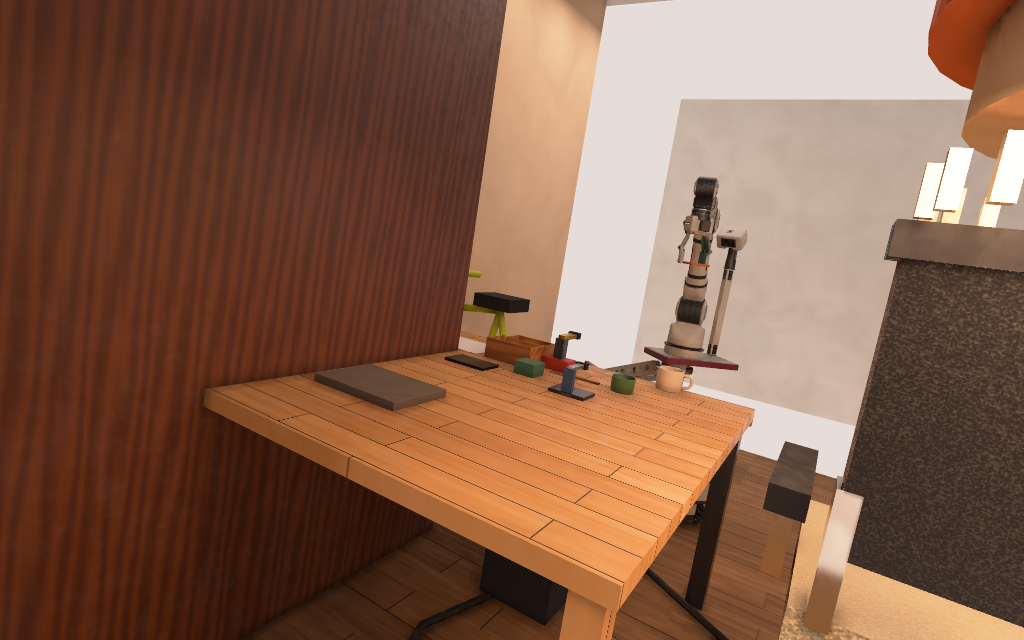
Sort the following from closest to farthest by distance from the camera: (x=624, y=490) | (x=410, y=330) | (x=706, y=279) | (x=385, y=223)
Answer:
(x=624, y=490)
(x=385, y=223)
(x=410, y=330)
(x=706, y=279)

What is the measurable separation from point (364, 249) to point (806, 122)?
4.854 m

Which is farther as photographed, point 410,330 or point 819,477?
point 819,477

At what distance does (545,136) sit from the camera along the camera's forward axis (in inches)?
131.34

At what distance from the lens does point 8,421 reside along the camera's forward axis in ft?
3.110

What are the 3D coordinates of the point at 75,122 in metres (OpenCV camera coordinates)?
(-0.751, -0.340, 0.942)

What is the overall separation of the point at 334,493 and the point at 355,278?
65.6 cm

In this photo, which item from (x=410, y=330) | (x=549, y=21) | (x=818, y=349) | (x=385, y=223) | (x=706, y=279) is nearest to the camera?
(x=385, y=223)

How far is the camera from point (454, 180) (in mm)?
1832

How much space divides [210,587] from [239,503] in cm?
21.1

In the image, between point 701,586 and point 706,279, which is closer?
point 701,586

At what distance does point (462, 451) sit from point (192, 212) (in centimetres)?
74.6

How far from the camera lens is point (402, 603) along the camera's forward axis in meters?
1.700

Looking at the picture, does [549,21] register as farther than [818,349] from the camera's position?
No

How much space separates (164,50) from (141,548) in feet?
3.371

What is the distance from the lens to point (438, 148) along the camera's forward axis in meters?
1.733

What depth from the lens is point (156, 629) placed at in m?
1.257

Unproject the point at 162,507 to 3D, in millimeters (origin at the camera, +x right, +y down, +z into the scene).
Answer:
(-772, 414, 1211)

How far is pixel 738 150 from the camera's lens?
17.256ft

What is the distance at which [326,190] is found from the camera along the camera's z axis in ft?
4.617

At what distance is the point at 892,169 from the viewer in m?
4.642

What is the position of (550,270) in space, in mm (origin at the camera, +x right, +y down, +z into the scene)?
(264, -339, 3751)

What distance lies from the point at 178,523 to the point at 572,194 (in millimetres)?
3109
